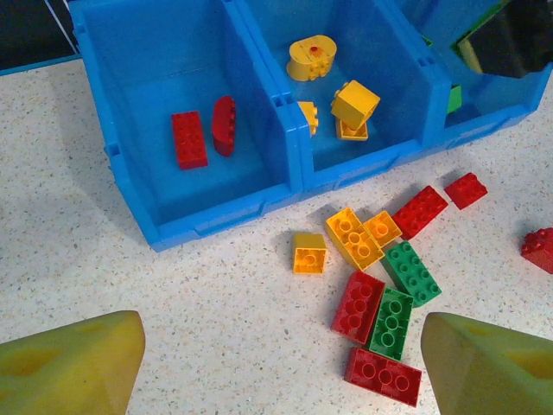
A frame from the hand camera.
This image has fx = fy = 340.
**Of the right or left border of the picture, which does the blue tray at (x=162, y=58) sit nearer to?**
left

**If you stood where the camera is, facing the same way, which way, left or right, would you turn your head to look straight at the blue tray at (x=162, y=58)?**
left

